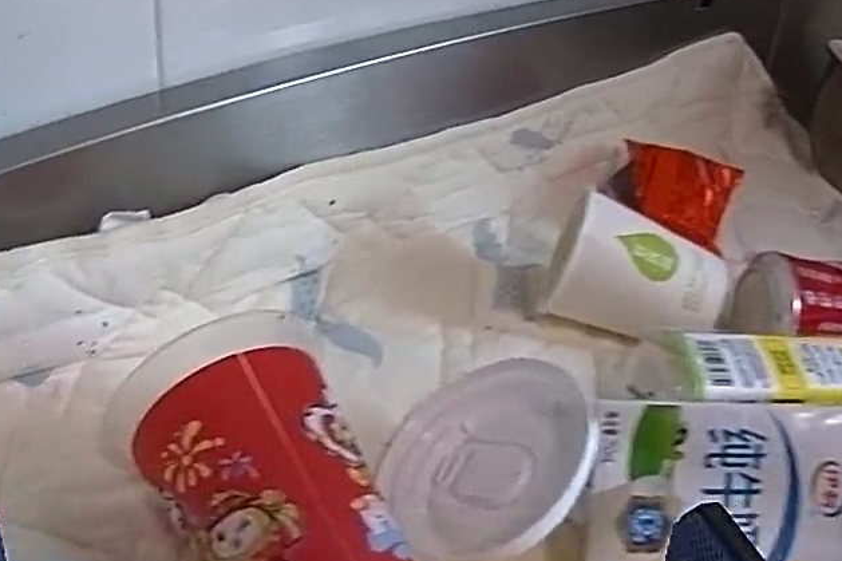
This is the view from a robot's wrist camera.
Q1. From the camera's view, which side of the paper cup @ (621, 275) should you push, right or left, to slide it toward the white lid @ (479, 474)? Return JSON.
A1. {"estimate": "right"}

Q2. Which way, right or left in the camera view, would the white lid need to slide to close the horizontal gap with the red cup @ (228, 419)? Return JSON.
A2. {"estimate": "left"}

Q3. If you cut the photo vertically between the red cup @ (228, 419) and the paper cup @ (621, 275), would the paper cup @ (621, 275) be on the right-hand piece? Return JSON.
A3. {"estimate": "yes"}

